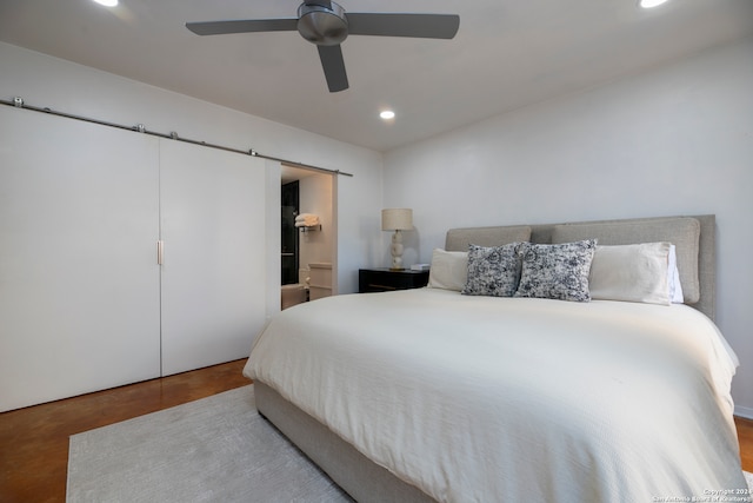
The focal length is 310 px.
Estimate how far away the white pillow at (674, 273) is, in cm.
205.9
